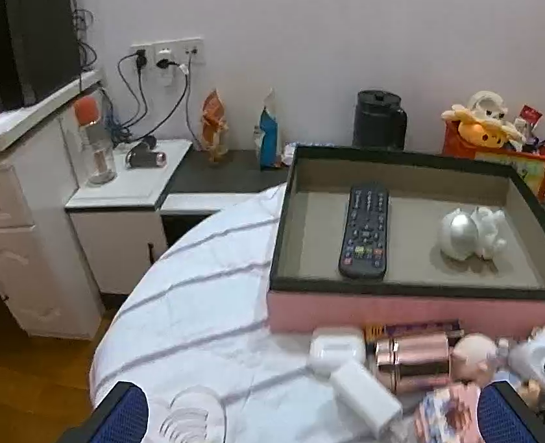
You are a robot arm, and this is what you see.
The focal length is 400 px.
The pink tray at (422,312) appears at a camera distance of 28.9 centimeters.
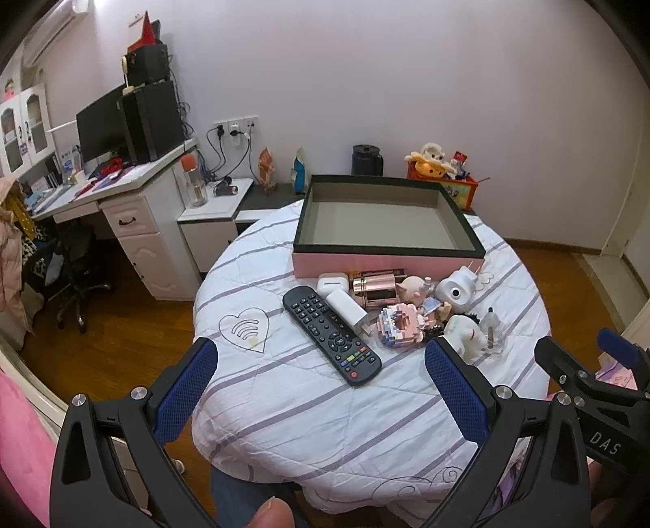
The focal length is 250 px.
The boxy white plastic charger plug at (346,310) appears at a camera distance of 27.7 centimeters.
